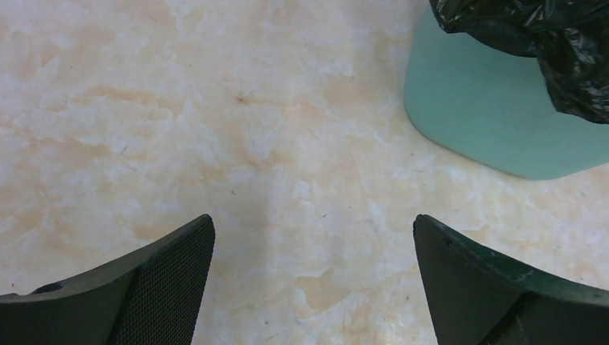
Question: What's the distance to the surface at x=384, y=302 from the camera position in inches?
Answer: 10.3 inches

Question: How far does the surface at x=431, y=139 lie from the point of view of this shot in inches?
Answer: 12.5 inches

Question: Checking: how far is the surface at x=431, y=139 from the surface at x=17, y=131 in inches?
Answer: 13.3 inches

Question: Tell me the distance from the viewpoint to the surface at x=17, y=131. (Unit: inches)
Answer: 10.2 inches

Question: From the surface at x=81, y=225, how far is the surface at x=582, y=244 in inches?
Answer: 16.6 inches

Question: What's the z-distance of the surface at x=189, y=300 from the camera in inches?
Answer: 4.7 inches

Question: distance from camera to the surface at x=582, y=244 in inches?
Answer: 12.2 inches

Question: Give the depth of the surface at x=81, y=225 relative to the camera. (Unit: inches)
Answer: 9.6 inches

